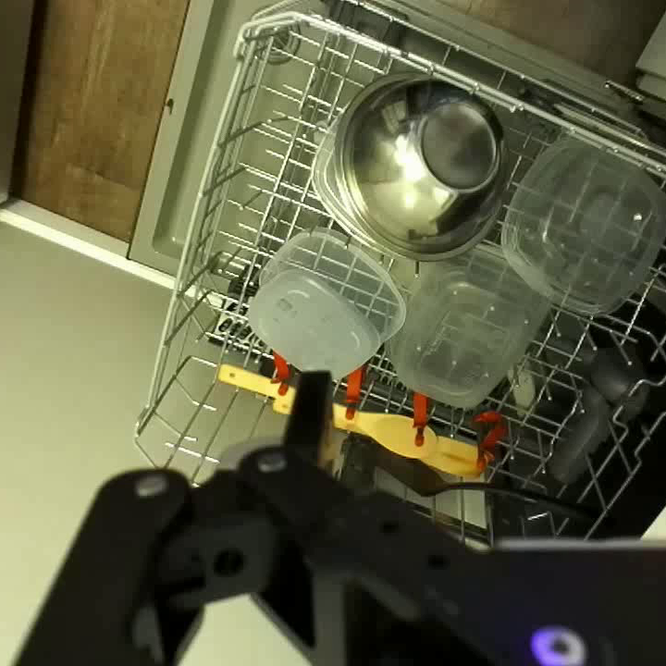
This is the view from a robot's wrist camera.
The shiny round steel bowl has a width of 0.177 m.
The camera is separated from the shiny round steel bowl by 0.641 m.
